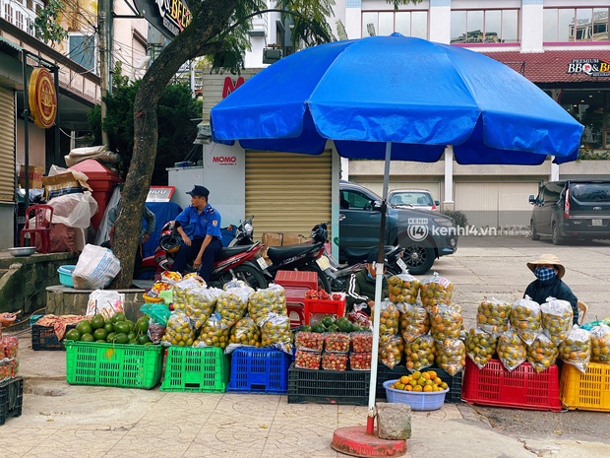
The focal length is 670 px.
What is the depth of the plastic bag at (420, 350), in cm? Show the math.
Opposite edges: (420, 336), (420, 370)
Actual size ≈ 30.4 cm
Size in pixels = 370 - 336 = 34 px
Depth = focal length × actual size / size in pixels = 670 × 30.4 / 34 = 599.1 cm
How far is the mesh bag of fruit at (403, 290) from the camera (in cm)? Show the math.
Opposite edges: (388, 288), (419, 288)
Actual size ≈ 28.8 cm
Size in pixels = 419 - 388 = 31 px
Depth = focal length × actual size / size in pixels = 670 × 28.8 / 31 = 622.5 cm
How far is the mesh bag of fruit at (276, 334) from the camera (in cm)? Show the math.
Opposite edges: (285, 315), (285, 353)
Actual size ≈ 34.1 cm
Size in pixels = 353 - 315 = 38 px
Depth = focal length × actual size / size in pixels = 670 × 34.1 / 38 = 601.2 cm
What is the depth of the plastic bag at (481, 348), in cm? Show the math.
Opposite edges: (479, 328), (479, 368)
Actual size ≈ 35.0 cm
Size in pixels = 368 - 328 = 40 px
Depth = focal length × actual size / size in pixels = 670 × 35.0 / 40 = 586.2 cm
